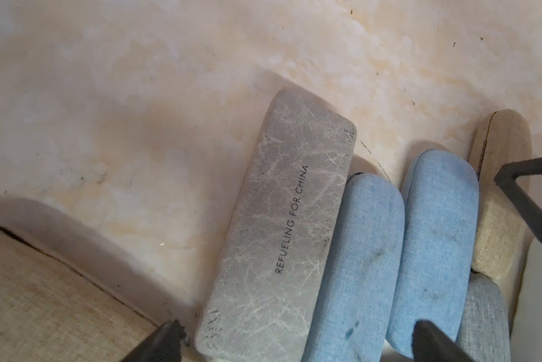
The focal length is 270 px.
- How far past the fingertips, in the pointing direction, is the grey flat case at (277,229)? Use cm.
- 7cm
